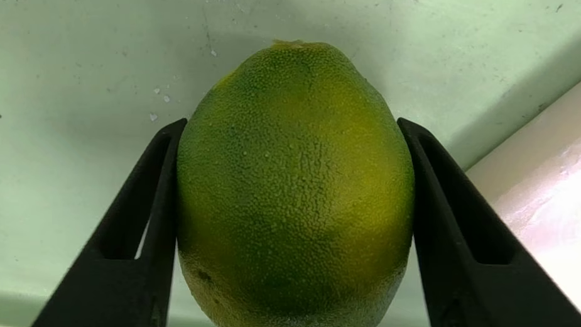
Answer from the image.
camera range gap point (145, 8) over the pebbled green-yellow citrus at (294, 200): 3.5 cm
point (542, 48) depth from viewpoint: 13.0 cm
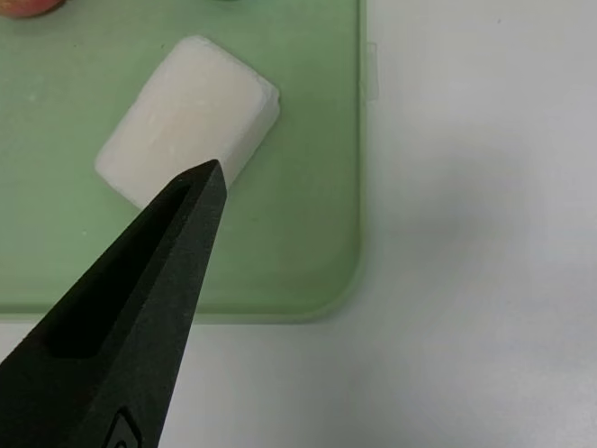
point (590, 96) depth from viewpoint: 26.2 cm
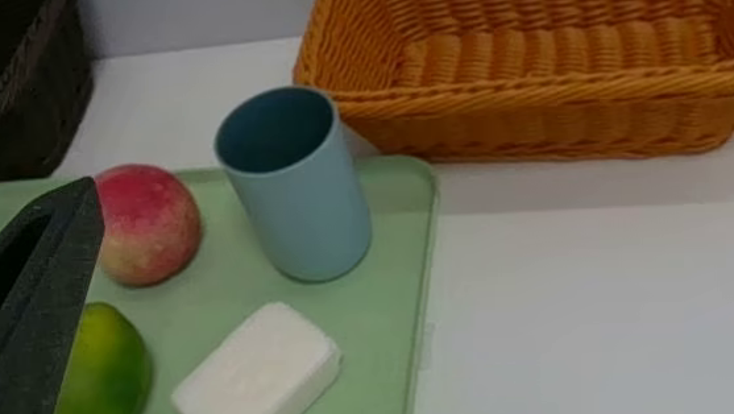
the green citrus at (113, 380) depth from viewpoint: 45.3 cm
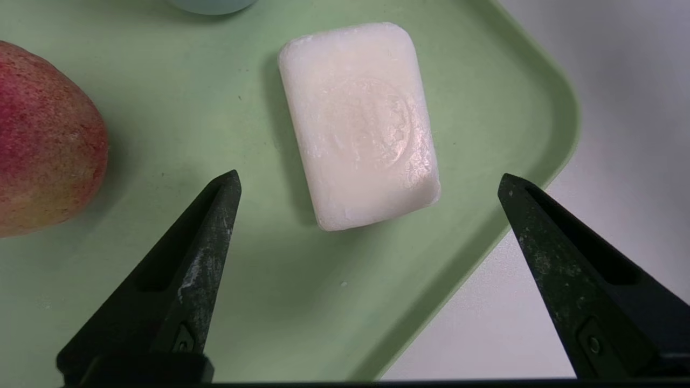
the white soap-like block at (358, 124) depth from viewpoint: 15.0 cm
